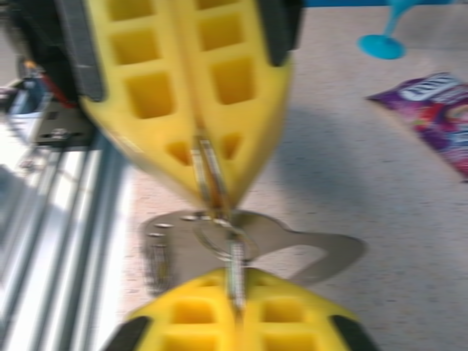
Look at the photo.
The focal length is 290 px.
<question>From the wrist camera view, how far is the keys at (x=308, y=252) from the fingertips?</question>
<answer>The fingertips are 7.8 inches from the keys at (x=308, y=252).</answer>
